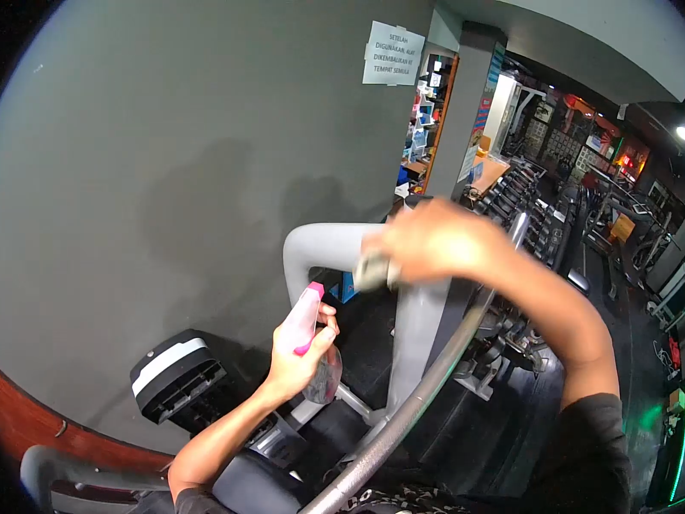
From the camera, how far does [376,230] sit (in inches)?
10.72

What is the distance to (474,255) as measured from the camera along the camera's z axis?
0.193 m

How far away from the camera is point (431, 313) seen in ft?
1.418

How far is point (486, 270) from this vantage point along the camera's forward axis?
192 mm

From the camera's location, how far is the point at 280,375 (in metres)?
0.277

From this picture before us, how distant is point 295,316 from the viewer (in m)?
0.268

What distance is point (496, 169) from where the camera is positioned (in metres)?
1.929

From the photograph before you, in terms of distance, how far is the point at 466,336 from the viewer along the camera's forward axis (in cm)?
35.4

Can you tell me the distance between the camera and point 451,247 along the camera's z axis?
0.664 feet

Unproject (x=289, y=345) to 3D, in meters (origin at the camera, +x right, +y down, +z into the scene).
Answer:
(-0.060, 0.097, 0.275)

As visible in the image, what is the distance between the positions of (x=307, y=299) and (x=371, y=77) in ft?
2.336

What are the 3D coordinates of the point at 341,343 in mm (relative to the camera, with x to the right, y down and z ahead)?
(-11, 554, 1630)

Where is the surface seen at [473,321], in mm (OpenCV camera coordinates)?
(209, 104, 377)

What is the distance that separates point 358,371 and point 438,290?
129.5 centimetres

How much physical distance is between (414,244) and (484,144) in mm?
2452
